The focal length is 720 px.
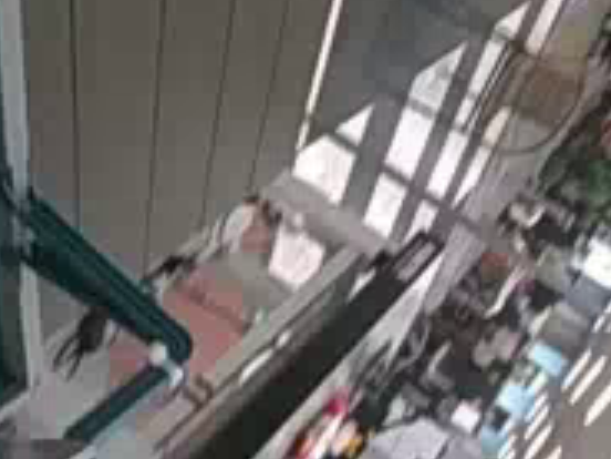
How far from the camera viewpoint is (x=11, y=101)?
0.329m

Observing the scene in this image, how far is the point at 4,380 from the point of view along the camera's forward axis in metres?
0.486

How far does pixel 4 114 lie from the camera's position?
1.085 feet

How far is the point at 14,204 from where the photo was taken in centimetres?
36.6

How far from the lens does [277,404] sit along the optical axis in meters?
1.719
